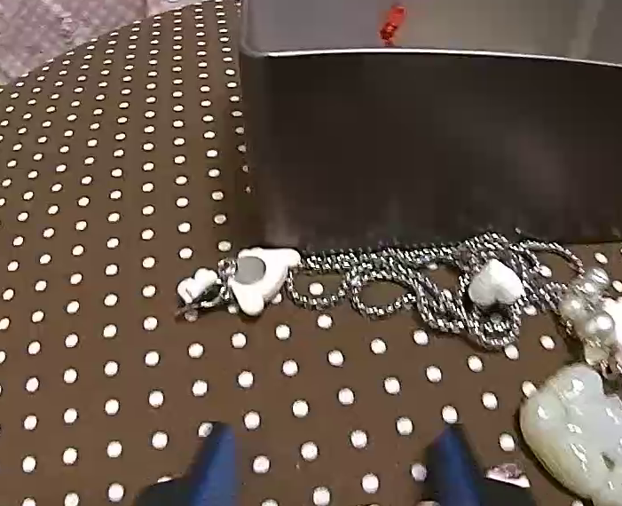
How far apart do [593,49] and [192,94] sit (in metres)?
0.171

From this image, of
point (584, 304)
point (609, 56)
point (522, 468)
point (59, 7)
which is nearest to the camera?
point (522, 468)

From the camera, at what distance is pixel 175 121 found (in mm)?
215

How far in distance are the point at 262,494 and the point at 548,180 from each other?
11.6 cm

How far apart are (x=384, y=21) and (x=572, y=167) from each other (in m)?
0.102

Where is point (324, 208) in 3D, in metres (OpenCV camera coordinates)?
(0.004, -0.012, 0.150)

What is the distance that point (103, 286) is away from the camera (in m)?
0.157

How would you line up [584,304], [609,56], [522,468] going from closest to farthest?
[522,468] < [584,304] < [609,56]

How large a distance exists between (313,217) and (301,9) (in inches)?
3.79

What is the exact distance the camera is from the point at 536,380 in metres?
0.135

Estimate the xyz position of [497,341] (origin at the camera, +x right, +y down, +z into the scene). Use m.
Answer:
(0.050, 0.023, 0.140)

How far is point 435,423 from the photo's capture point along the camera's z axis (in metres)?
0.127

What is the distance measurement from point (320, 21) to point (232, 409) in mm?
150

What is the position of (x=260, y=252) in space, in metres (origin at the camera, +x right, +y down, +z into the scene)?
(-0.014, 0.000, 0.157)

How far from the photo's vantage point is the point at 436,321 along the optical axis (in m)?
0.144

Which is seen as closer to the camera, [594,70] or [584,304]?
[594,70]

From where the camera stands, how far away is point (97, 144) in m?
0.206

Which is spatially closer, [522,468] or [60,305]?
[522,468]

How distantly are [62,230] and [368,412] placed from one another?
0.386ft

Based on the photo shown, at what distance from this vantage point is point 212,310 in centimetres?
15.1

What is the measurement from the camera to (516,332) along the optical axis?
0.465ft

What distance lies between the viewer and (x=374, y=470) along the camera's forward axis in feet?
0.393

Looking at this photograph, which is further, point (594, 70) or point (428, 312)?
point (428, 312)
